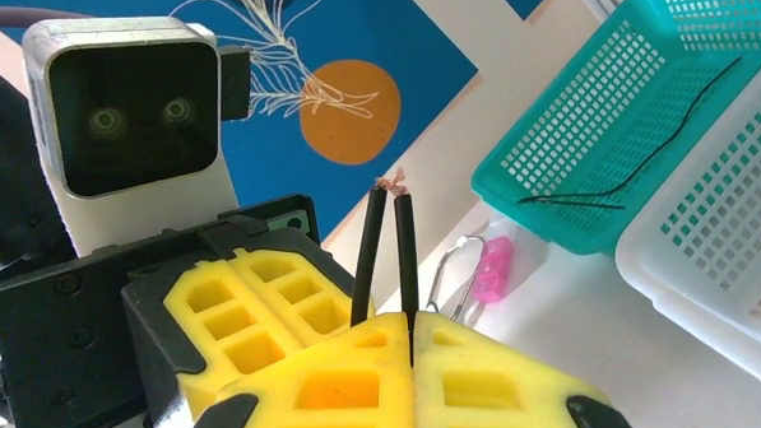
sideways alignment to the white basket at column 720, row 246 - right 24.3 cm
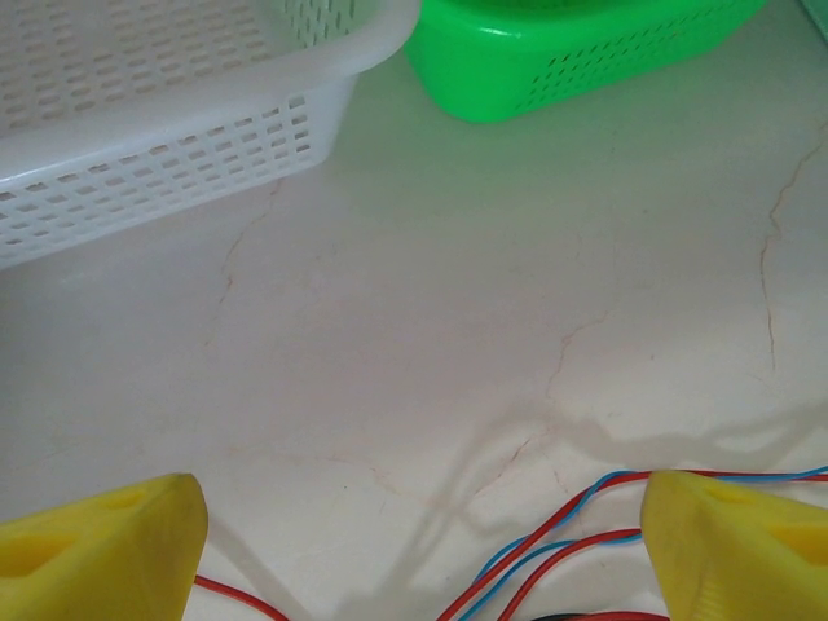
sideways alignment to the green basket at column 493, row 58 - right 2.9 cm
